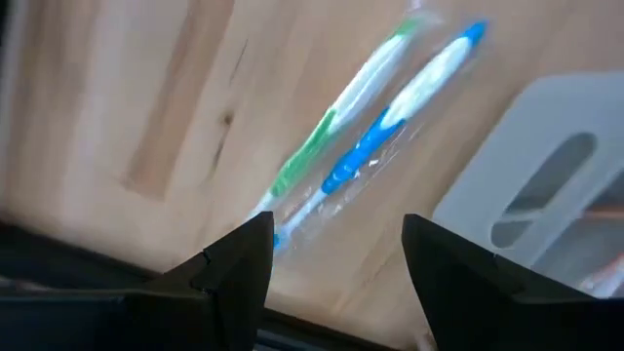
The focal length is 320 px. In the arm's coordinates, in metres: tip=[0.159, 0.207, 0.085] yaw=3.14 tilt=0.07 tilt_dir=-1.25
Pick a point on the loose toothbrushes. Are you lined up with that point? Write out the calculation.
Loose toothbrushes: at (375, 146)
Where the gripper would land: (335, 172)
Error right in the image ≈ 0.023 m
Error up in the image ≈ 0.016 m
Image right, in the arm's axes = (cos(yaw), sin(yaw)) = (cos(3.14), sin(3.14)) = (-1.000, 0.002)
Image up, in the arm's axes = (-sin(yaw), cos(yaw)) = (-0.002, -1.000)
Move = error right × image right + error up × image up = 0.023 × (-1.000, 0.002) + 0.016 × (-0.002, -1.000) = (-0.023, -0.016) m
Goal = tip + move = (0.159, 0.207) + (-0.023, -0.016) = (0.136, 0.191) m
Length of the move = √((-0.023)² + (-0.016)²) = 0.028 m
Lined up (within 0.02 m)? 0.028 ≥ 0.02, so no
